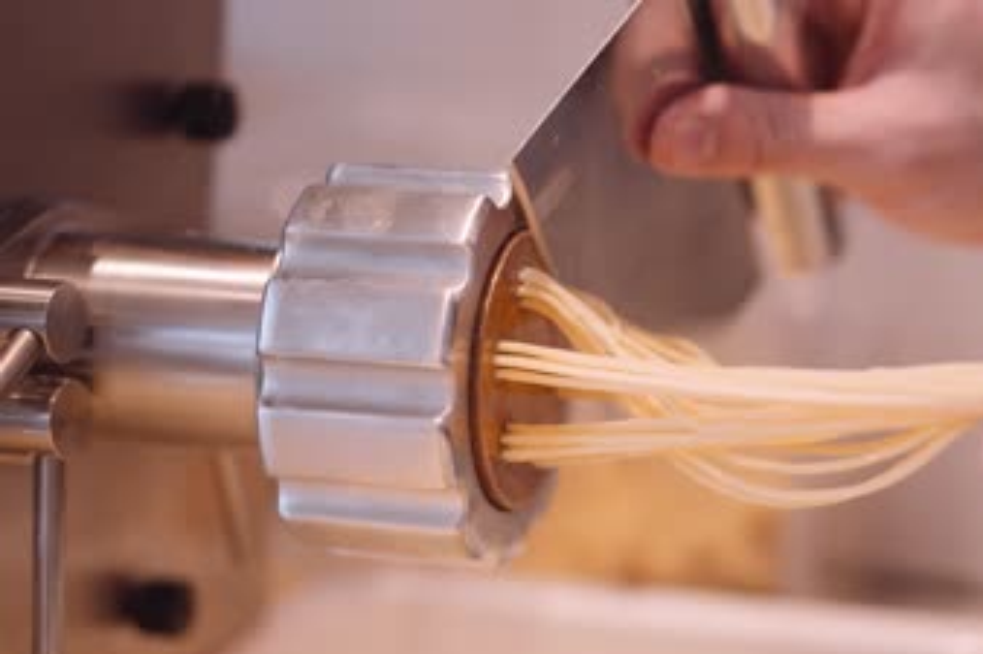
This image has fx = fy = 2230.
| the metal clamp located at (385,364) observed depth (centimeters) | 57 |
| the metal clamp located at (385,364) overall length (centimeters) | 10 |
